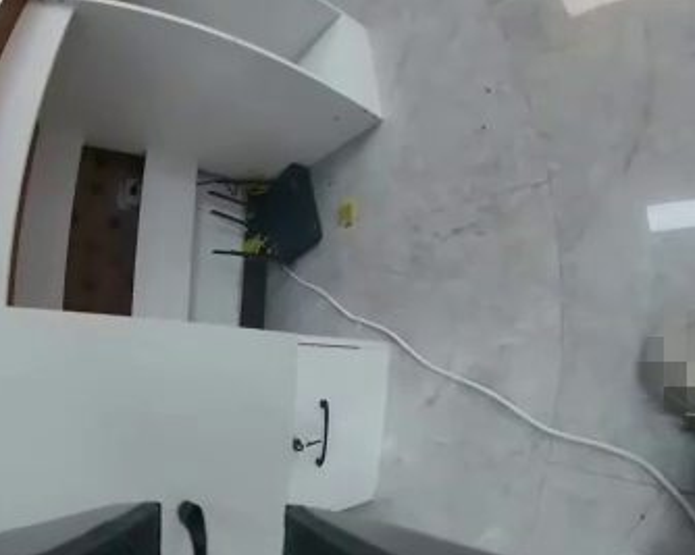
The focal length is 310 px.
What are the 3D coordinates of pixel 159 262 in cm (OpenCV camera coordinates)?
(-47.1, -5.7, 71.9)

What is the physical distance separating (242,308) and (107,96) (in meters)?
0.680

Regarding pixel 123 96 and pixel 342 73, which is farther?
pixel 342 73

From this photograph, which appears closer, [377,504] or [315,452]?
[315,452]

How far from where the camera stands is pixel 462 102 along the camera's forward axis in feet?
2.066

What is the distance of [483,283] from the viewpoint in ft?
1.809

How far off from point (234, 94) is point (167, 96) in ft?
0.468

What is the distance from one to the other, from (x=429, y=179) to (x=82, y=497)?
77.7 centimetres

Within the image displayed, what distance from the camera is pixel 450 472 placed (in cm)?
49.8

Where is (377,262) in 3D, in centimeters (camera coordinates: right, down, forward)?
(6.5, -3.2, 72.0)

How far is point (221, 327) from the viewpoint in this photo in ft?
1.292

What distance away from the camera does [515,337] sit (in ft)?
1.630

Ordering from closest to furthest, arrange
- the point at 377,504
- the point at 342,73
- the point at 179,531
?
the point at 179,531
the point at 377,504
the point at 342,73

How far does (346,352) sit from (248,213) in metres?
0.643

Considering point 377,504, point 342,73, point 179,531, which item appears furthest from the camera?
point 342,73

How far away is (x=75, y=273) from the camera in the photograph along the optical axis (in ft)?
2.077

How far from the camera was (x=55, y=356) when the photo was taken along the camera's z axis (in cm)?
23.5

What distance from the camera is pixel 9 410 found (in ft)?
0.597

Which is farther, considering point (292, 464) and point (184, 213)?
point (184, 213)

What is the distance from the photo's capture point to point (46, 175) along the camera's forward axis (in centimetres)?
55.7

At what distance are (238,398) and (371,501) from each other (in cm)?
41.6

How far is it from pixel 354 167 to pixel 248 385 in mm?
613

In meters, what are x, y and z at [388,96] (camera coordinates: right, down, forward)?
(0.115, -0.429, 0.769)
